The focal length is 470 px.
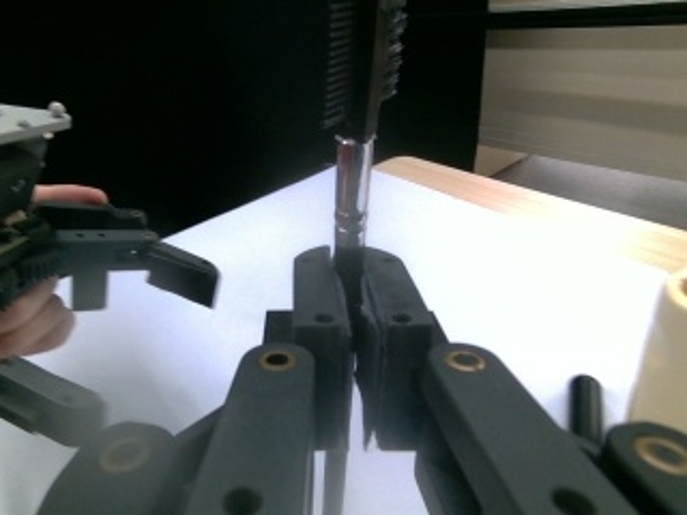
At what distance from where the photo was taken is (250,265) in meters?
0.444

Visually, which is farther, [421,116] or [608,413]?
[421,116]

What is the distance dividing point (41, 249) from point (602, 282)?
0.365 meters

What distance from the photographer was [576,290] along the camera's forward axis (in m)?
0.354

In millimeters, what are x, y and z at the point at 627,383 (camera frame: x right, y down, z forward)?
(162, 72, 280)

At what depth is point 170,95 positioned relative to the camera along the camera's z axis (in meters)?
0.871

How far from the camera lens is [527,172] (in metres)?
1.885

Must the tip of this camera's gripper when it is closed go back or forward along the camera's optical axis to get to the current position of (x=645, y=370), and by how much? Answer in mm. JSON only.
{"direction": "forward", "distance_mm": 87}

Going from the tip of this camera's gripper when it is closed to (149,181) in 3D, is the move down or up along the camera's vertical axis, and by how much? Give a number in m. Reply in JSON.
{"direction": "up", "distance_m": 0.160}

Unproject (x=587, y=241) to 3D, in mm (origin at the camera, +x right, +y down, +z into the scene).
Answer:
(221, -15, 445)

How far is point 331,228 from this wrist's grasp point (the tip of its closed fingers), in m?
0.376

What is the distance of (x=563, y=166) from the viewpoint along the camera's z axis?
1.826 meters

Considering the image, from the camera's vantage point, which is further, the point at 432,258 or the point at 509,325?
the point at 432,258

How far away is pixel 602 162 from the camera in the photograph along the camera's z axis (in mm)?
1472

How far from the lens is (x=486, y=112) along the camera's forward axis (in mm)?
1699

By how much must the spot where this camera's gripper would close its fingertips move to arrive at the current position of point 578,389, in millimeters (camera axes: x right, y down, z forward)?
(128, 65, 151)

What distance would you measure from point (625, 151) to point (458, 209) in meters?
1.179

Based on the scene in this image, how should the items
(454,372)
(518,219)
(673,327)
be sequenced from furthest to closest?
1. (518,219)
2. (673,327)
3. (454,372)

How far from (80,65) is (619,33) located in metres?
1.312

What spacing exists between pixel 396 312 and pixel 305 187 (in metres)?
0.520

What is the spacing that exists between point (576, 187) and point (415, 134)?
824 mm

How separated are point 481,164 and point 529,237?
1.570 m

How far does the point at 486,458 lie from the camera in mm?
52

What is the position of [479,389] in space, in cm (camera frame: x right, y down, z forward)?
(1.8, 1.8, 6.4)

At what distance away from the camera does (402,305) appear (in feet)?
0.270

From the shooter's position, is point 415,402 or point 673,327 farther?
point 673,327

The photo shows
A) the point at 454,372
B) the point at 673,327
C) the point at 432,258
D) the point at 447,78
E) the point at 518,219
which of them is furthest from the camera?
the point at 447,78
